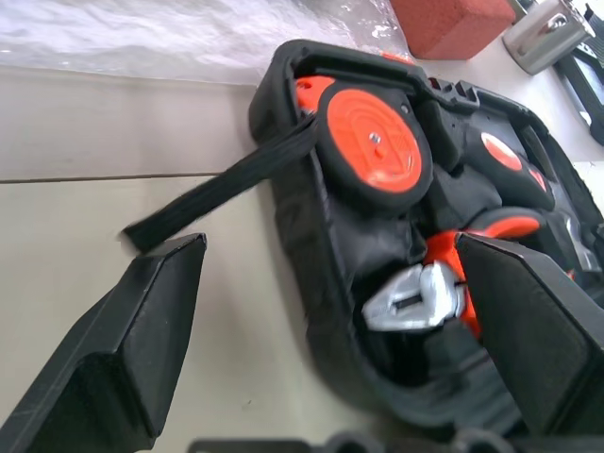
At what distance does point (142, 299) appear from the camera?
67 millimetres

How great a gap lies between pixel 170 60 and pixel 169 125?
3.1 centimetres

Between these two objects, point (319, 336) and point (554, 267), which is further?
point (319, 336)

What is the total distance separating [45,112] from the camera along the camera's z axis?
110 millimetres

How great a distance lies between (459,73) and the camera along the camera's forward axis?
0.32 meters

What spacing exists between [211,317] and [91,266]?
3.5cm

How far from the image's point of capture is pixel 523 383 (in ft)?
0.24

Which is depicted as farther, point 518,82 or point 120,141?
point 518,82

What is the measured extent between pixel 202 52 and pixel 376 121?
0.08 metres

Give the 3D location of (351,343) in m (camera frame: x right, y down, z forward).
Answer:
(0.015, 0.035, 0.112)

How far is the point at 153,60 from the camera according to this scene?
0.455 feet

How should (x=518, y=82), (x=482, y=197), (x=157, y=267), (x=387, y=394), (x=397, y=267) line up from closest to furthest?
(x=157, y=267) < (x=387, y=394) < (x=397, y=267) < (x=482, y=197) < (x=518, y=82)

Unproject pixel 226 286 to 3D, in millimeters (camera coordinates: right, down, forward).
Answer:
(-24, 18, 117)

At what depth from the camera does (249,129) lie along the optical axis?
0.15m

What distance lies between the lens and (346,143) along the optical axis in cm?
13.3

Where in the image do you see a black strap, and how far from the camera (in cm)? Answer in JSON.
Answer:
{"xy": [226, 185], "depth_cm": 9.9}

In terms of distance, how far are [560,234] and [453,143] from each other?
3.44 inches

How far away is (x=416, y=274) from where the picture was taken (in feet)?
0.41
